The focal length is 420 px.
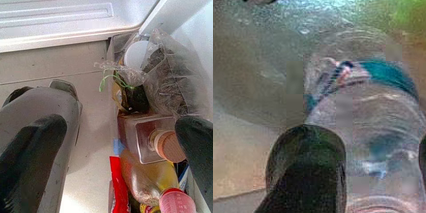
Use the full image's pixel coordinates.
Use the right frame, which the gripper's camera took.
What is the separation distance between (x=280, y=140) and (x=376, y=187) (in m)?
0.036

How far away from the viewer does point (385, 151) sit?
5.33 inches

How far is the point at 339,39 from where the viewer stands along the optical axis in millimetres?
222

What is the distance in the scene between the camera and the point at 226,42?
32.8cm

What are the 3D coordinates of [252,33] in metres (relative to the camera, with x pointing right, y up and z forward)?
(-0.052, 0.058, 0.344)

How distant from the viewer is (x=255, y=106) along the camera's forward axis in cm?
29.1

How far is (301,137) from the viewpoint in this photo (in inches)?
3.89

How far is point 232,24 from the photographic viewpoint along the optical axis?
346mm

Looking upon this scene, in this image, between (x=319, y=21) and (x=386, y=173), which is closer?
(x=386, y=173)

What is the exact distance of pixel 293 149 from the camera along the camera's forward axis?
0.093m

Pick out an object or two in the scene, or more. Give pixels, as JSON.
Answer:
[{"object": "clear water bottle", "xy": [368, 158]}]

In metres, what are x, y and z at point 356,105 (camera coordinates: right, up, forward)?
(0.014, 0.001, 0.163)

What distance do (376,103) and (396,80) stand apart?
0.022 metres

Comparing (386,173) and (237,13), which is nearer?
(386,173)

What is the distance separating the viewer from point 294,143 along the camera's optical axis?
0.318ft

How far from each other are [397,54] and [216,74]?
5.62 inches
